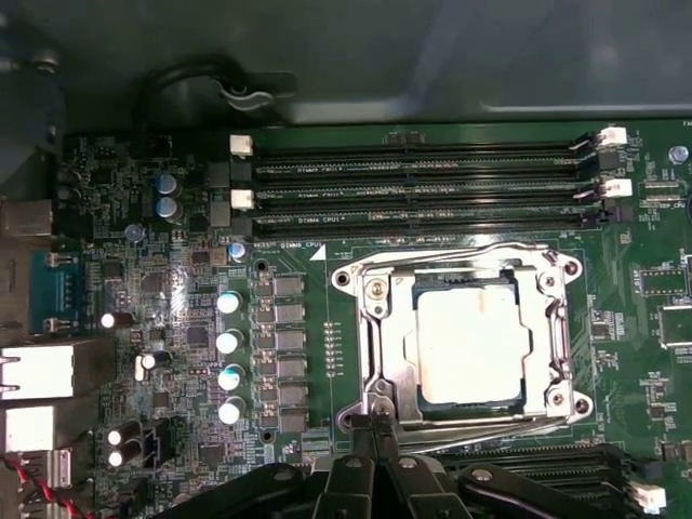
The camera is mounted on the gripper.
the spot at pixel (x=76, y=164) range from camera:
7 in
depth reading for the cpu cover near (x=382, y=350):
6 in
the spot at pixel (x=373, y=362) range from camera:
7 in
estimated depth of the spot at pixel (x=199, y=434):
6 in
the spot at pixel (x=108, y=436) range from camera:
6 in
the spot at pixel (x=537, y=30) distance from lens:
5 in
